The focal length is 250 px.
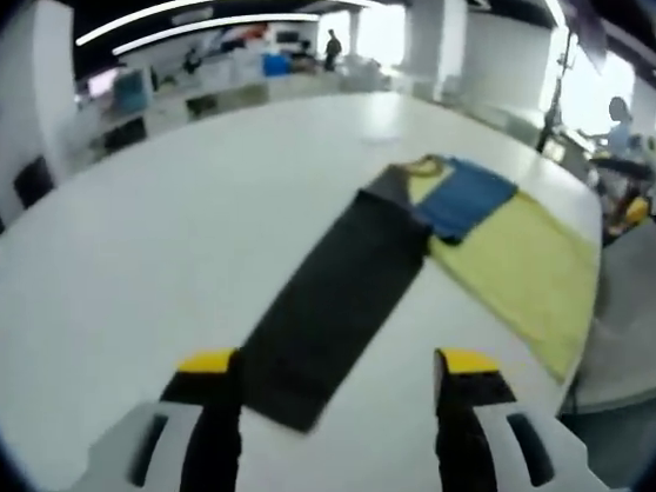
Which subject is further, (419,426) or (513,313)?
(513,313)

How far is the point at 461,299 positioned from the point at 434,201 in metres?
0.18

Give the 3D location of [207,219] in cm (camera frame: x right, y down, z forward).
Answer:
(-17.6, -3.9, 33.5)

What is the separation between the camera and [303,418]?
0.16 meters

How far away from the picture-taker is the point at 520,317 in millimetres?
214

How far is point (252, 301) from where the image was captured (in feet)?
0.79

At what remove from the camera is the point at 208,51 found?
398.1cm

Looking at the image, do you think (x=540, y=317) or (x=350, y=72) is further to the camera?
(x=350, y=72)

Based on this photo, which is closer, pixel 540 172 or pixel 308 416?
pixel 308 416

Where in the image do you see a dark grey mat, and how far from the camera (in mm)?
[330, 306], 235 mm

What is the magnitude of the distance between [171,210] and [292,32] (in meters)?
5.44

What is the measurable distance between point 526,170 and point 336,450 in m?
0.79

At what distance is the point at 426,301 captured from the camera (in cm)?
24.1

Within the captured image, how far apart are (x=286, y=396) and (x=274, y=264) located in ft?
0.48

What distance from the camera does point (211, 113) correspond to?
364.5cm

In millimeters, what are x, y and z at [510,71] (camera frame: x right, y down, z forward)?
(3395, -3292, 2845)

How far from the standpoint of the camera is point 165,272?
0.855ft

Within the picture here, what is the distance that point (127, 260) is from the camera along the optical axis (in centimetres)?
27.0
